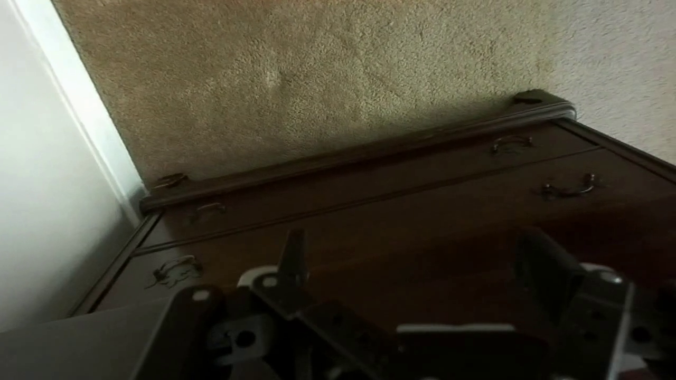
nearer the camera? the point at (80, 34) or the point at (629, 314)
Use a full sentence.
In this photo, of the point at (80, 34) and the point at (629, 314), the one closer to the camera is the point at (629, 314).
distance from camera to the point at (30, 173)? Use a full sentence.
From the viewpoint of this photo, the point at (30, 173) is 0.617 m away.
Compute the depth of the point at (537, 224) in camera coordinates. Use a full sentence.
The z-distance from the camera to the point at (537, 224) is 0.479 m.
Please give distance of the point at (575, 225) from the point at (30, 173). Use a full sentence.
Measured in 3D, the distance from the point at (575, 225) to the point at (30, 173) is 0.791 m.
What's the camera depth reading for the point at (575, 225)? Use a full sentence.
Looking through the camera, the point at (575, 225) is about 0.461 m away.
